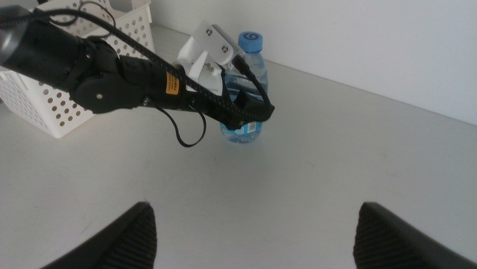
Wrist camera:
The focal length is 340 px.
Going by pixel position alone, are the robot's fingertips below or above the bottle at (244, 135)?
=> below
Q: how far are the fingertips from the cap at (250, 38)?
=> roughly 13.6 in
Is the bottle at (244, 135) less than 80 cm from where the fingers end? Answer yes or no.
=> yes
